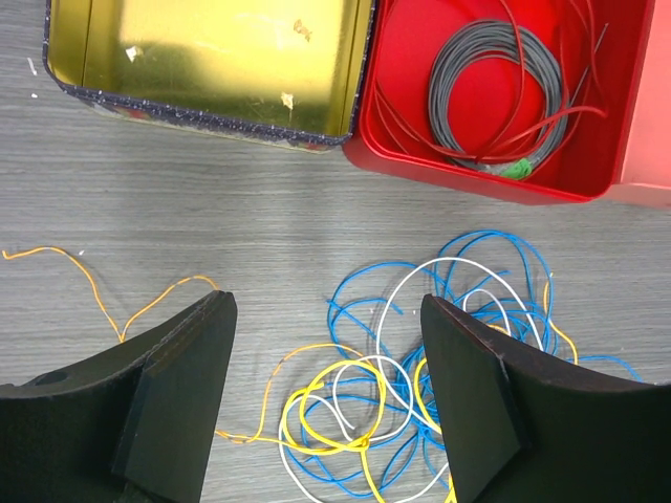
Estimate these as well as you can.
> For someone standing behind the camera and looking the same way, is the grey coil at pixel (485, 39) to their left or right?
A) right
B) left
A
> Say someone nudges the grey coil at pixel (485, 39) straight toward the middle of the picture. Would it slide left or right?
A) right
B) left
B
